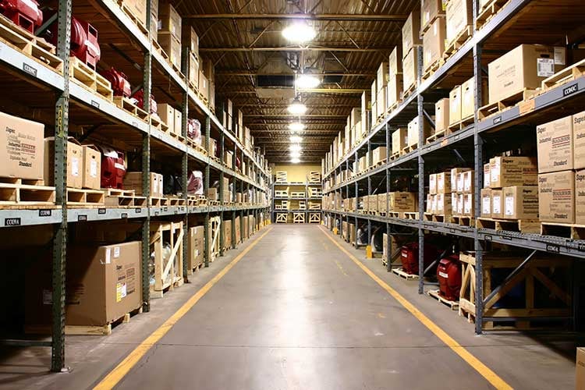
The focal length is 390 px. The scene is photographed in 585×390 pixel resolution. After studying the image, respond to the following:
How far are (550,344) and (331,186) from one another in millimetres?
20368

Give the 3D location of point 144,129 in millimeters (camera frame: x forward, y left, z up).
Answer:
(5734, 2181, 961)

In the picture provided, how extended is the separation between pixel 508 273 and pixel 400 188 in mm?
7337

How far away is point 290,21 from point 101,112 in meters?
7.24

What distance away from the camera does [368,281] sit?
797 centimetres

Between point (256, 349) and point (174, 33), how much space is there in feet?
20.1

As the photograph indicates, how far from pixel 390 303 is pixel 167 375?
3.80 metres

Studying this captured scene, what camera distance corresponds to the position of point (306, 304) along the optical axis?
6.09 metres

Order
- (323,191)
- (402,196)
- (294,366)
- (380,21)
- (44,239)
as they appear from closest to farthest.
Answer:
1. (294,366)
2. (44,239)
3. (402,196)
4. (380,21)
5. (323,191)

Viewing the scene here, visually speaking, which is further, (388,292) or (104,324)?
(388,292)

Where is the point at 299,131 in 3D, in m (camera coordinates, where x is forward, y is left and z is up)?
(24.44, -0.47, 4.00)

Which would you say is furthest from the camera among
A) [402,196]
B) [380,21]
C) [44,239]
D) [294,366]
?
[380,21]

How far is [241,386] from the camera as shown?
10.8 feet

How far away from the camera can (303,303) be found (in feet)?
20.1

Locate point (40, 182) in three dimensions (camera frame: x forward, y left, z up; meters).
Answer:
(3.43, 2.22, 0.11)

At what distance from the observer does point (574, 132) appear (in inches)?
122

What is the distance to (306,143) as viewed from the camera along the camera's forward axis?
1118 inches

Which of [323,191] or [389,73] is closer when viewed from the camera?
[389,73]

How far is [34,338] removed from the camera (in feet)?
14.6

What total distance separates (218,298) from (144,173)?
2388 mm

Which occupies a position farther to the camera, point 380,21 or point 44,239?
point 380,21

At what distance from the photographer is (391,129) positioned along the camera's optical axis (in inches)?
423

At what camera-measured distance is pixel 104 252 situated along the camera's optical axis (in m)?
4.67
